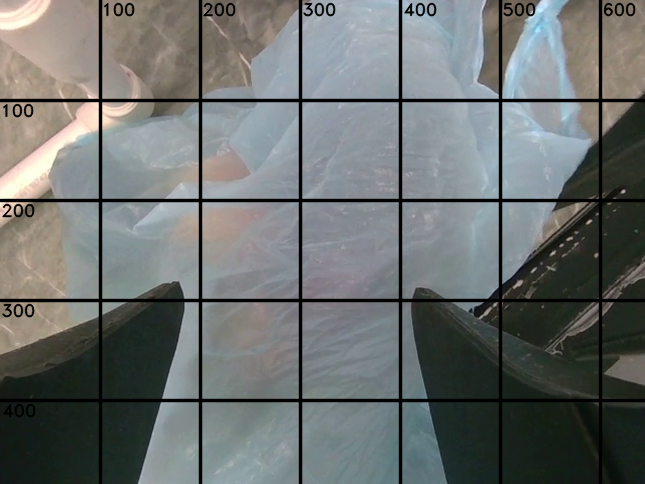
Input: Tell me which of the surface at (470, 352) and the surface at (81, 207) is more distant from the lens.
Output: The farther one is the surface at (81, 207).
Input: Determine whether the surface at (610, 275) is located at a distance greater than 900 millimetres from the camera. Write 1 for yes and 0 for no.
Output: 0
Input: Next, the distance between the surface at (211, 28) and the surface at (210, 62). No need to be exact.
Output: roughly 25 millimetres
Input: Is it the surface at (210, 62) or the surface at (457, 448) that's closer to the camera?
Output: The surface at (457, 448) is closest.
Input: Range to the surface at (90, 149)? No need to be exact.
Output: About 268 millimetres.
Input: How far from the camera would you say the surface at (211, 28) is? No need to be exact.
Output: Looks like 325 millimetres.
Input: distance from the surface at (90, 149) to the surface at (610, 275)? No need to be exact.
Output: About 420 millimetres, straight-line.
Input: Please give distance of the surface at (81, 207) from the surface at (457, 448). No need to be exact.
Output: Straight line: 240 millimetres.
